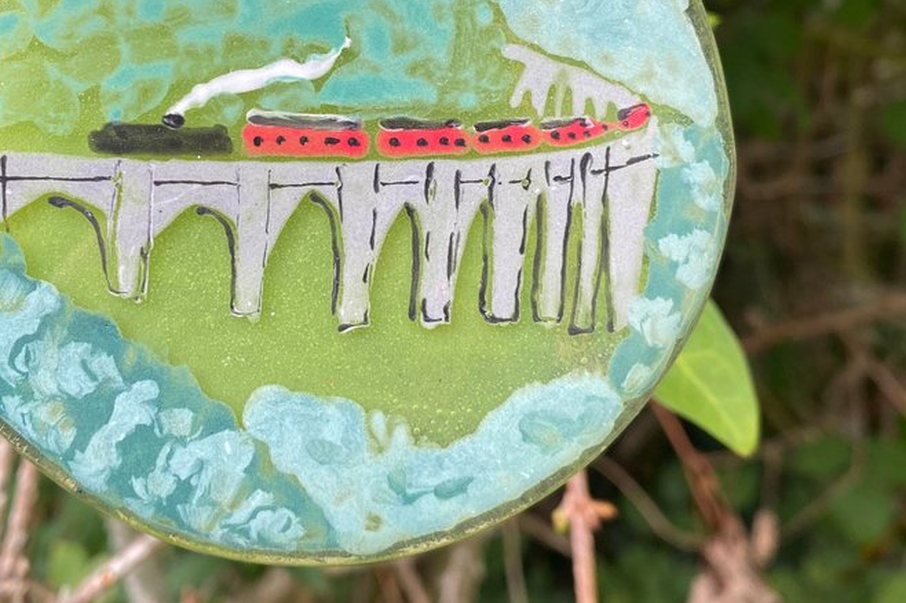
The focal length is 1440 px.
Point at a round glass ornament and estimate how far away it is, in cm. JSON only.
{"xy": [303, 149], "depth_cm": 16.4}
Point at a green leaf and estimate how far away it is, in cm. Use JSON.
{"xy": [713, 383], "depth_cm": 19.8}
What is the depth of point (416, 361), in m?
0.170
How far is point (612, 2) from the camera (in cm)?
16.6
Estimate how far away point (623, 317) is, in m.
0.172
